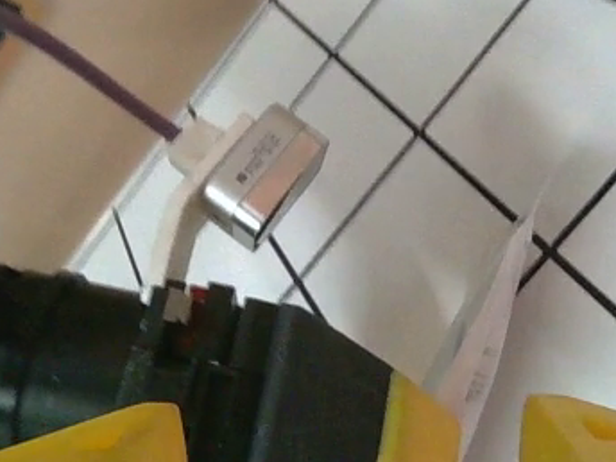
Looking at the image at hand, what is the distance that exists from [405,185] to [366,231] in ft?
0.100

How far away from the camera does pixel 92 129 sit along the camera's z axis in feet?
1.909

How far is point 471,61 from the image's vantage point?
1.115 feet

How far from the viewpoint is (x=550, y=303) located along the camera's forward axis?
271mm

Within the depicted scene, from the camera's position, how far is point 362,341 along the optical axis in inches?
13.07

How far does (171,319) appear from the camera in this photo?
20.3cm

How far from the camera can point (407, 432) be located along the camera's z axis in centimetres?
20.0

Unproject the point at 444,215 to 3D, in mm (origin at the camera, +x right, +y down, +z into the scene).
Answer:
(63, -7, 321)

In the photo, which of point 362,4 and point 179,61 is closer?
point 362,4

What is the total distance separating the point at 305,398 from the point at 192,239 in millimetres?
63

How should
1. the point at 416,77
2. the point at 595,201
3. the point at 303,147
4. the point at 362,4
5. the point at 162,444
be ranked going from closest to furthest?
the point at 162,444, the point at 303,147, the point at 595,201, the point at 416,77, the point at 362,4

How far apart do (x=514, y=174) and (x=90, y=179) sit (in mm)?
410

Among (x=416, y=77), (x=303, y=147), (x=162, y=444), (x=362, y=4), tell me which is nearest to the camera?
(x=162, y=444)

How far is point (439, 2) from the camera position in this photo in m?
0.370

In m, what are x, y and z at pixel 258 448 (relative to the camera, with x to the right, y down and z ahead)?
(-0.013, 0.058, 0.194)

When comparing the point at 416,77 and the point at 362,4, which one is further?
the point at 362,4

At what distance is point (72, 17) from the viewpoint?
528 millimetres

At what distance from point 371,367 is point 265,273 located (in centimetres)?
20.3

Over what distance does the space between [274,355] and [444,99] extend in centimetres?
19.2

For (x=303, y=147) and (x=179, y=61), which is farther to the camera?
(x=179, y=61)

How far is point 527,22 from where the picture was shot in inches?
12.72

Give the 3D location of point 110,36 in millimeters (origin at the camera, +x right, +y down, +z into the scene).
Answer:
(-154, -151, 545)

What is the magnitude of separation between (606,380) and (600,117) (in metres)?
0.105
